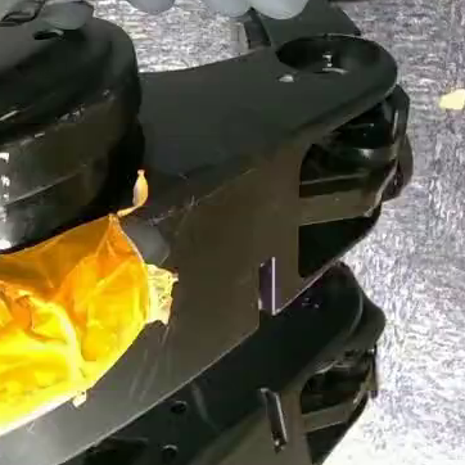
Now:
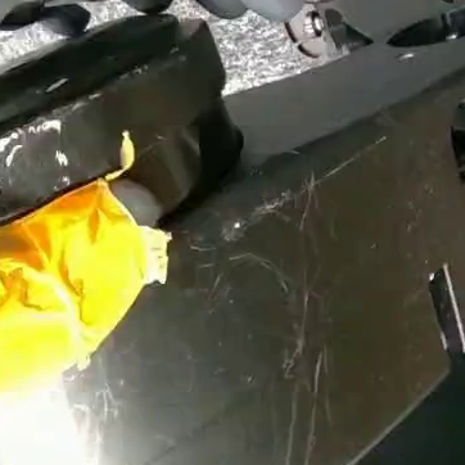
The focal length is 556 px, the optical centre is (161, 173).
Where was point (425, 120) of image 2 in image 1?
[284, 156]
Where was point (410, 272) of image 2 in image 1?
[246, 263]
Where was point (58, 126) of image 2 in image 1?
[6, 157]
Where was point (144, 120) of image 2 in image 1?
[74, 153]
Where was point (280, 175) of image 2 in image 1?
[169, 193]
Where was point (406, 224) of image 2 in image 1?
[252, 230]
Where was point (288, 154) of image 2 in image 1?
[177, 177]
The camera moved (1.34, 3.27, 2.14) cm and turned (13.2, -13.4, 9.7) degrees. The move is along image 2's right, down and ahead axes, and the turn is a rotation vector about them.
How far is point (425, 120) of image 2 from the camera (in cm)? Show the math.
In image 1: (284, 156)
Lens distortion: small
With the camera's turn undone = (284, 156) rotated by (-13.2, 13.4, -9.7) degrees = (440, 255)
Disparity in y = 255 - 120 = 135 px
Pixels from centre = 255 - 173 = 82 px
Depth = (focal length · move down - pixels from centre · move ahead) / disparity = (556 · 3.27 - 82 · 2.14) / 135 = (1818.12 - 175.48) / 135 = 1642.64 / 135 = 12.2 cm
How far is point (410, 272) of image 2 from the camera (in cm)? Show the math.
In image 1: (246, 263)
Lens distortion: small
With the camera's turn undone = (246, 263) rotated by (-13.2, 13.4, -9.7) degrees = (426, 384)
Disparity in y = 384 - 272 = 112 px
Pixels from centre = 384 - 173 = 211 px
Depth = (focal length · move down - pixels from centre · move ahead) / disparity = (556 · 3.27 - 211 · 2.14) / 112 = (1818.12 - 451.54) / 112 = 1366.58 / 112 = 12.2 cm
